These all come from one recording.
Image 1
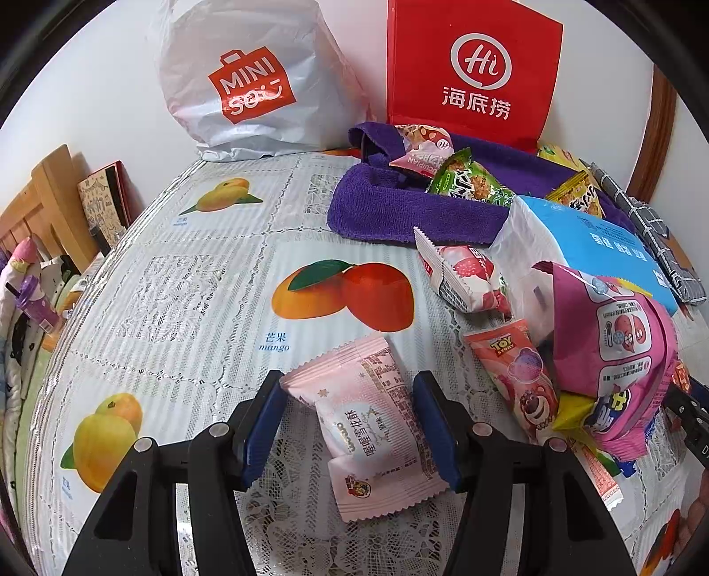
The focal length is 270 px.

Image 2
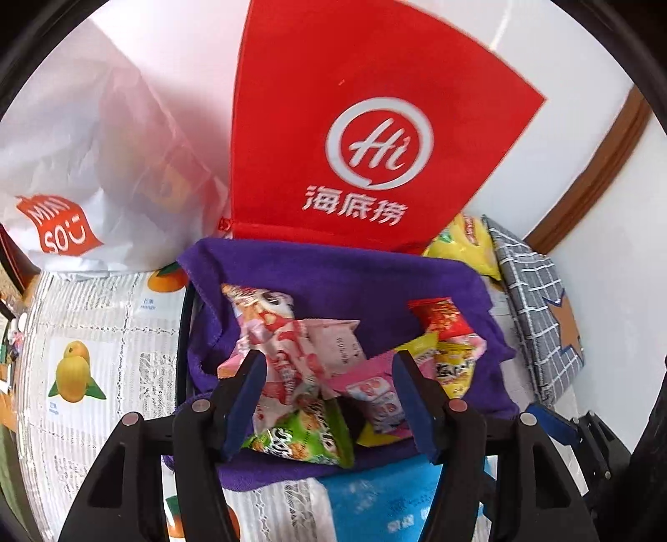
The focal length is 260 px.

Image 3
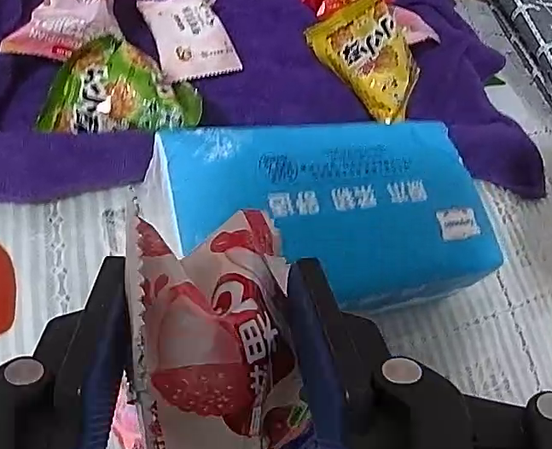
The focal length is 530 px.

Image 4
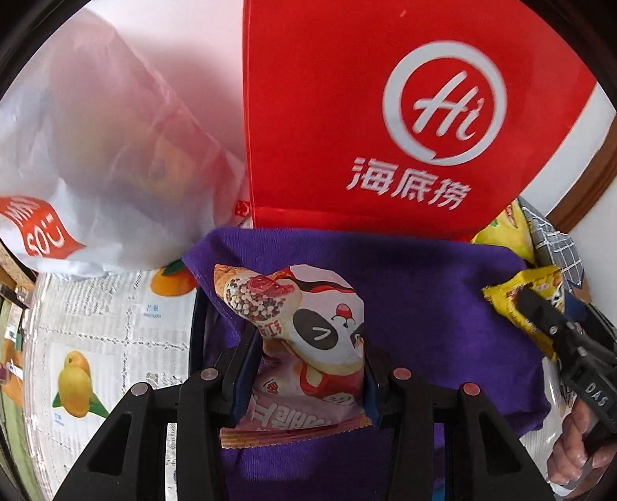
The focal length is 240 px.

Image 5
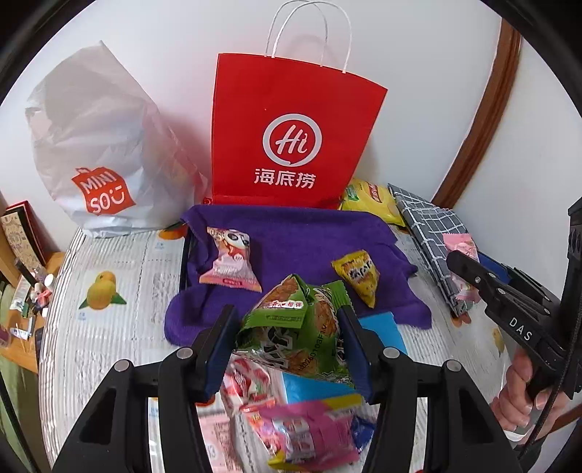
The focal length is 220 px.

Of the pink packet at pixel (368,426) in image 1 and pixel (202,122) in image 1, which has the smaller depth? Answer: The pink packet at pixel (368,426) in image 1
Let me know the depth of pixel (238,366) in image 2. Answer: Roughly 6.8 inches
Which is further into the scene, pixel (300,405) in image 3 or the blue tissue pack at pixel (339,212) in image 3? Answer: The blue tissue pack at pixel (339,212) in image 3
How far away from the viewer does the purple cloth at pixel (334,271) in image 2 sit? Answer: Roughly 11.0 inches
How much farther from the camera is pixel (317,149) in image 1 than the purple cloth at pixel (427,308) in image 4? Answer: 4.3 inches
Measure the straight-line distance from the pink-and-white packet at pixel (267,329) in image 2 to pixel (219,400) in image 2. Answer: Roughly 4.1 inches
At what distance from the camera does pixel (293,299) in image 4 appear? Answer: Roughly 3.4 inches
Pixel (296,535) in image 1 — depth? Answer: Roughly 3.0 inches
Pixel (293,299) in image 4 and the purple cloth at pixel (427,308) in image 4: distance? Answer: Roughly 6.5 inches
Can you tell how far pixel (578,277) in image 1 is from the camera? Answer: Roughly 2.9 inches
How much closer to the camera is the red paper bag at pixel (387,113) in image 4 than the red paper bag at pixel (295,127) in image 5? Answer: 6.3 inches
